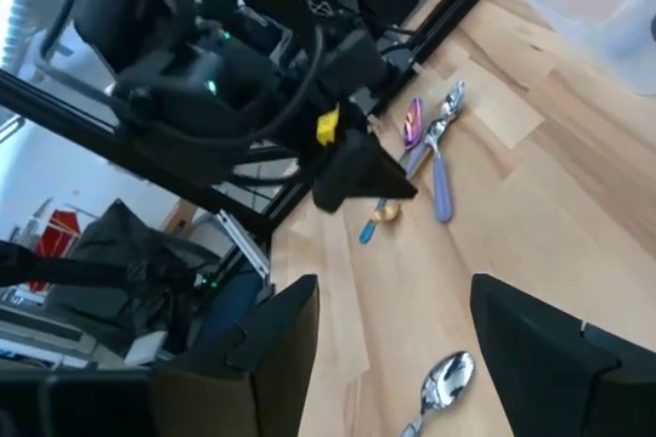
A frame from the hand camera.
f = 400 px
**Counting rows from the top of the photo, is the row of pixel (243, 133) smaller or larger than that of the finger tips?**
smaller

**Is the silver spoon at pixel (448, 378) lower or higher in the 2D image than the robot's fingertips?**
lower

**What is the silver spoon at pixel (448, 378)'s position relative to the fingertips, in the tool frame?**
0.057 m to the right, 0.169 m down and 0.150 m forward

